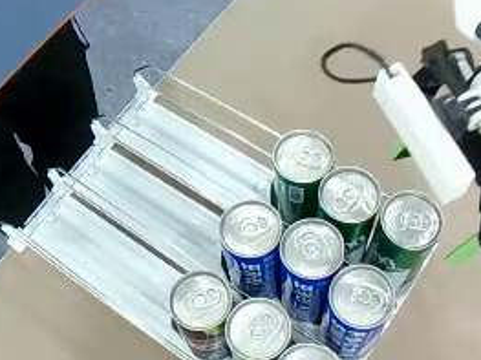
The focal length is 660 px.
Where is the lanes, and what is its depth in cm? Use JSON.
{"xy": [147, 159], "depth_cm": 72.7}
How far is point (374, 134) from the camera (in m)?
0.700
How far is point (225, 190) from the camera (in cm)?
69.4
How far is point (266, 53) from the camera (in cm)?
77.0
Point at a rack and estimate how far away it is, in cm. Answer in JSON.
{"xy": [128, 207], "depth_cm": 70.5}
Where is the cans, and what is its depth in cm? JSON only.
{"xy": [309, 278], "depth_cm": 49.9}
